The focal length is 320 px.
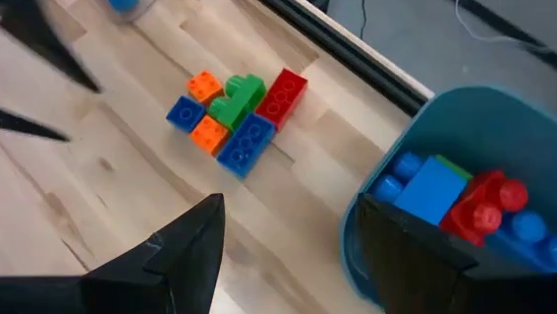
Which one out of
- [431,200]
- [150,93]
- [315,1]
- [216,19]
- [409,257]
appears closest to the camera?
[409,257]

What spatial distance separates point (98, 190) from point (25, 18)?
205 mm

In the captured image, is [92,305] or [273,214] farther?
[273,214]

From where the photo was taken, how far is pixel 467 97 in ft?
0.820

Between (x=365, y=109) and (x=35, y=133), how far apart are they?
30.8cm

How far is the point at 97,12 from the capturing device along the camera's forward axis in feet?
1.355

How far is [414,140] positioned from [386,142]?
69mm

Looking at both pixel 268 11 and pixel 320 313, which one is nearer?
pixel 320 313

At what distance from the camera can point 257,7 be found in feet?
1.344

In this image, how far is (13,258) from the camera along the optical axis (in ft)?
1.060

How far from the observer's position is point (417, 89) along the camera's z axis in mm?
355

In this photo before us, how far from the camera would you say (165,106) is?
372mm

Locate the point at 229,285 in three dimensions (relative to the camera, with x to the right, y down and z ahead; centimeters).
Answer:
(-4.9, 12.7, 31.4)

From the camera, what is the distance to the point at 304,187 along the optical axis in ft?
1.121

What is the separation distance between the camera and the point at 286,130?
36.0 cm

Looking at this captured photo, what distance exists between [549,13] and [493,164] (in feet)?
5.211

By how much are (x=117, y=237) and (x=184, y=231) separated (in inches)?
11.84

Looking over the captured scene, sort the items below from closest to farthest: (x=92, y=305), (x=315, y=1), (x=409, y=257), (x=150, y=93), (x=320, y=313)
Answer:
1. (x=92, y=305)
2. (x=409, y=257)
3. (x=320, y=313)
4. (x=150, y=93)
5. (x=315, y=1)

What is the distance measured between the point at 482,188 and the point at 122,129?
0.372 m

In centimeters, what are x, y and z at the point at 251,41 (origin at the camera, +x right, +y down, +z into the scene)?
(-3.3, -14.3, 39.5)

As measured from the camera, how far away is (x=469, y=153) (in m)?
0.302

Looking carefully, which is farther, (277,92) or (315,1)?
(315,1)

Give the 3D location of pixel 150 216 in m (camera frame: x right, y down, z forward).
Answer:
(-0.136, 0.063, 0.335)
